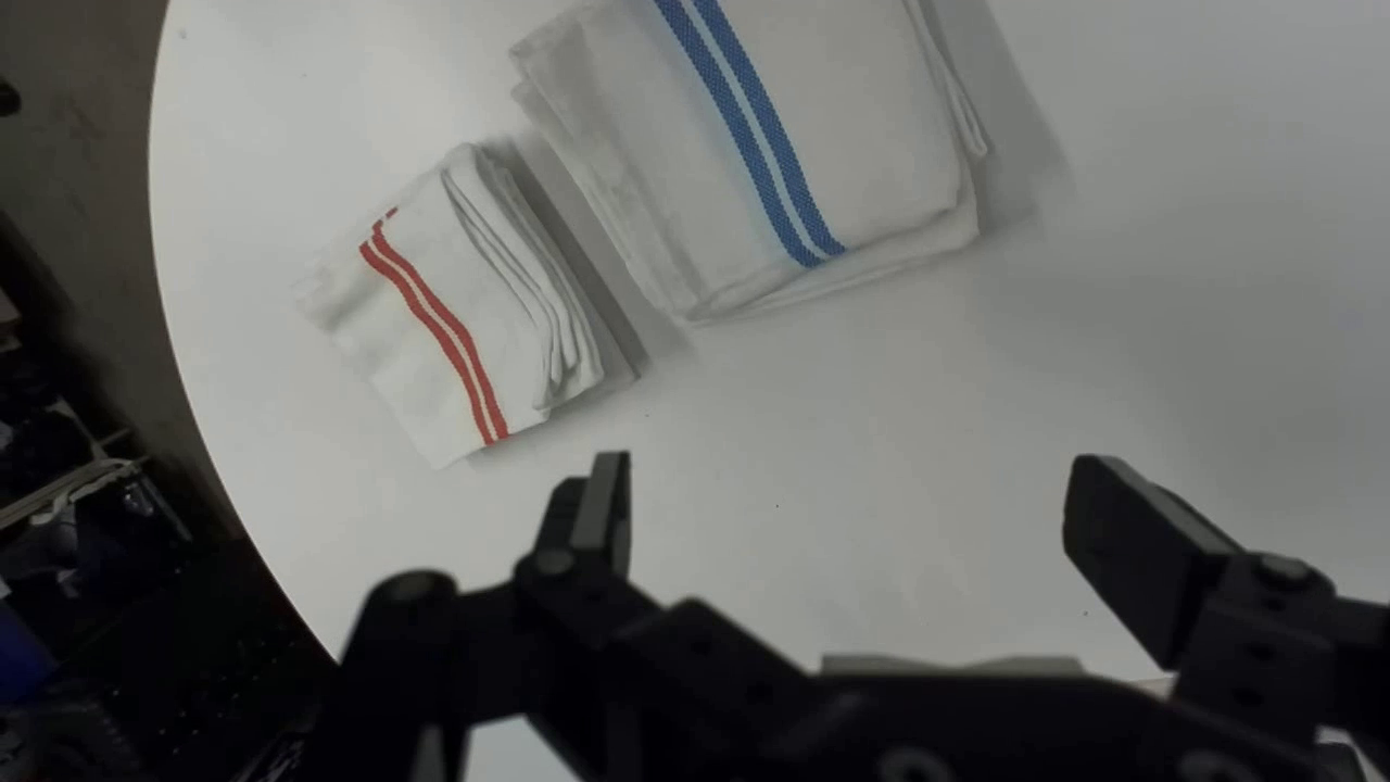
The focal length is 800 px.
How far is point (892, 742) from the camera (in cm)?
7.6
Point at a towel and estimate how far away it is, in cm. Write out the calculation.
Position in the image: (760, 126)
Endpoints: (574, 177), (963, 92)
Apparent size = sqrt((963 - 574)**2 + (177 - 92)**2) = 398 px
Real size ~ 17.7 cm
Distance = focal length * real size / apparent size = 800 * 17.7 / 398 = 35.6 cm
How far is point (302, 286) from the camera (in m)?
0.482
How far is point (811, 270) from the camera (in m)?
0.380
